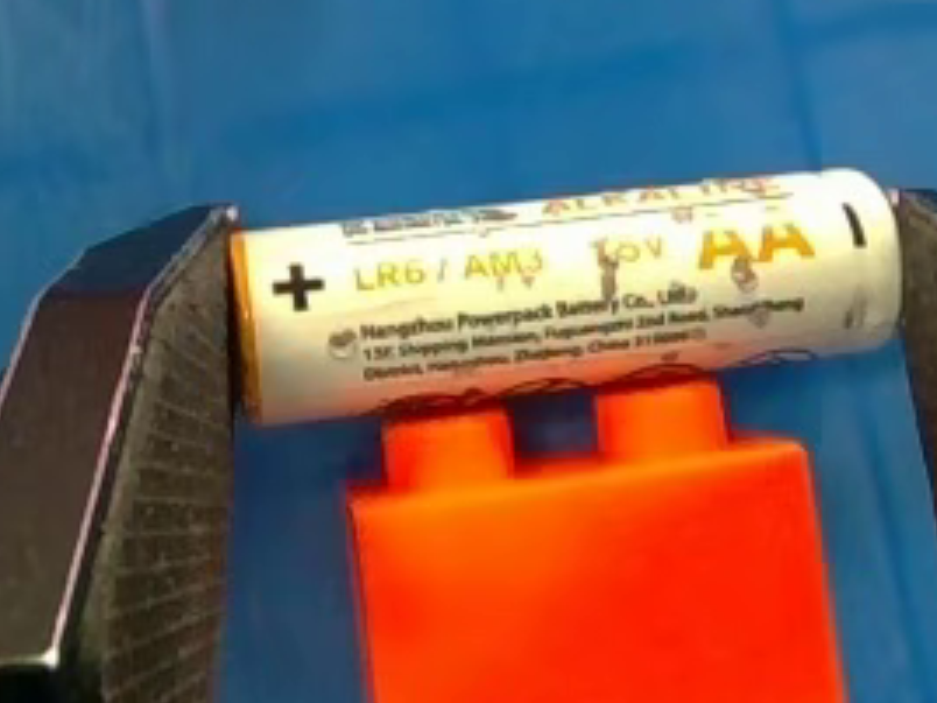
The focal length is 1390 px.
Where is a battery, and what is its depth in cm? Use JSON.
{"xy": [568, 288], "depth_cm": 10.3}
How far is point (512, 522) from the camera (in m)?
0.099
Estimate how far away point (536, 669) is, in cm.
9.8
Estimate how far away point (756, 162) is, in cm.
12.0
